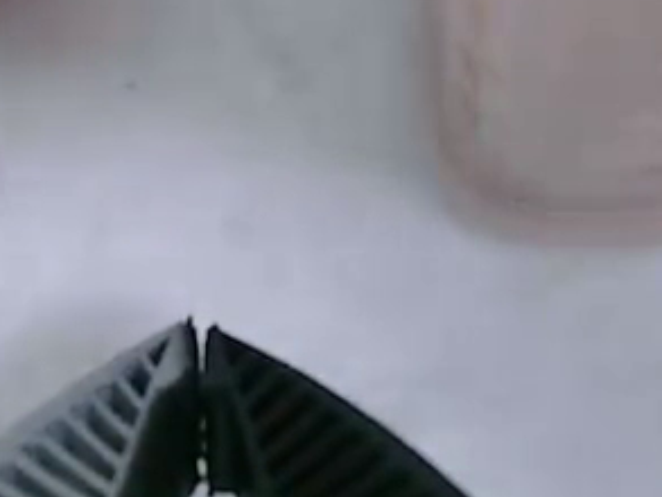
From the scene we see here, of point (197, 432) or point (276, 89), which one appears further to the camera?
point (276, 89)

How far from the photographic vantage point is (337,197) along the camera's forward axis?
184 mm

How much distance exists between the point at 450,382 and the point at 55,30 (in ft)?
0.32

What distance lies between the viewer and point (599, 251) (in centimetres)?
17.9

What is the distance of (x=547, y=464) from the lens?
0.574ft

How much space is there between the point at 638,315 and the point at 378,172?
0.159 ft

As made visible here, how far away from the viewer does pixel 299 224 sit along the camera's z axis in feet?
0.60

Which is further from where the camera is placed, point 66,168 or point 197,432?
point 66,168

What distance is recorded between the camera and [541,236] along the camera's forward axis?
7.09 inches

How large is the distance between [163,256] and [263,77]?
3.7 cm

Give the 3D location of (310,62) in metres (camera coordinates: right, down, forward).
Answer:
(-0.004, -0.034, 0.187)

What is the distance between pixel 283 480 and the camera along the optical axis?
0.335 feet

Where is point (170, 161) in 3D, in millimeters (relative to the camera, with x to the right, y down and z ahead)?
(-29, -16, 186)

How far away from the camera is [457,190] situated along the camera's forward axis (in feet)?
0.60

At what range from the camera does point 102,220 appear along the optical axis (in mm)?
185

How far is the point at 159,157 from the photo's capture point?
0.611 ft

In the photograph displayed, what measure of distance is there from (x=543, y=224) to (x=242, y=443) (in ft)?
0.29

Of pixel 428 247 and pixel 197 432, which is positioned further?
pixel 428 247

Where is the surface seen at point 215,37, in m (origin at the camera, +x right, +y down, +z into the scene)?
(-0.021, -0.039, 0.188)

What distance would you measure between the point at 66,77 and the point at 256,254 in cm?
4.9
